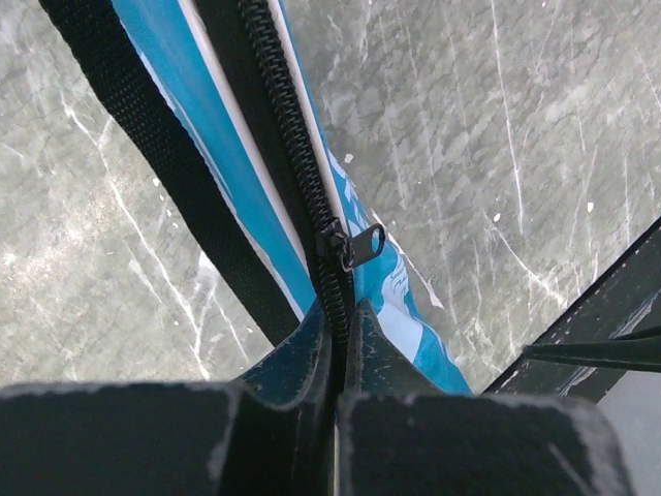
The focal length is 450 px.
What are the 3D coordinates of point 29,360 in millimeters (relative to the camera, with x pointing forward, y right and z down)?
(290, -186, 70)

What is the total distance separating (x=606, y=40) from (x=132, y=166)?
1.276 ft

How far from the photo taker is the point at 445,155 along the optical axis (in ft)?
1.123

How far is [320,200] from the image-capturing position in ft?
0.321

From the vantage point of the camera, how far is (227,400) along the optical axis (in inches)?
1.39

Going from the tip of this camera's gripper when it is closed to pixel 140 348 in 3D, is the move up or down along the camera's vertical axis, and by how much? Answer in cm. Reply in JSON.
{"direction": "down", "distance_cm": 4.9}

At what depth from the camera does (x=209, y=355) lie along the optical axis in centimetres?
32.3

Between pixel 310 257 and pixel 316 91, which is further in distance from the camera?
pixel 316 91

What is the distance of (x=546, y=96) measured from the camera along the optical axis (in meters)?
0.358

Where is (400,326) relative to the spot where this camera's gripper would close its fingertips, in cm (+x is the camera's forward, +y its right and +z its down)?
(1.5, 1.9, 1.1)

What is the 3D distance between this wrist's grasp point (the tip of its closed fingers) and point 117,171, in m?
0.199

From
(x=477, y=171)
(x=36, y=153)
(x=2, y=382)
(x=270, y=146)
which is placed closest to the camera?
(x=270, y=146)

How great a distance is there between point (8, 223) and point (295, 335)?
0.244 meters

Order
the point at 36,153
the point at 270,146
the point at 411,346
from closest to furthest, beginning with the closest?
1. the point at 270,146
2. the point at 411,346
3. the point at 36,153

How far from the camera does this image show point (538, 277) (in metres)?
0.399

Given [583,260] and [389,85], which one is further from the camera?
[583,260]

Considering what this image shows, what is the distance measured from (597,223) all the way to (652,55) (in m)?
0.159

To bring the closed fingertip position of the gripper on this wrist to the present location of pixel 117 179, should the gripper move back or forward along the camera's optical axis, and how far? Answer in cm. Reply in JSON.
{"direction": "forward", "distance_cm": 13.2}

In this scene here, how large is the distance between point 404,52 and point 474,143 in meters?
0.090

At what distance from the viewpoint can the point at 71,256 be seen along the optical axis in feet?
0.930

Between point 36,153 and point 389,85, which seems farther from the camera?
point 389,85

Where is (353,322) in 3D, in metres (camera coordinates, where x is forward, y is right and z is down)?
(0.113, 0.006, 0.019)

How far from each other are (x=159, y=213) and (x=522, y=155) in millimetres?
284

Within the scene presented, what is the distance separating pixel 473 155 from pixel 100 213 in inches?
10.56

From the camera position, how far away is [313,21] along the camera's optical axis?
292 mm

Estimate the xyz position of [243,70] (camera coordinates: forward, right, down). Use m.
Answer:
(0.088, -0.017, -0.035)

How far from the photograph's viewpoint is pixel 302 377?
80 millimetres
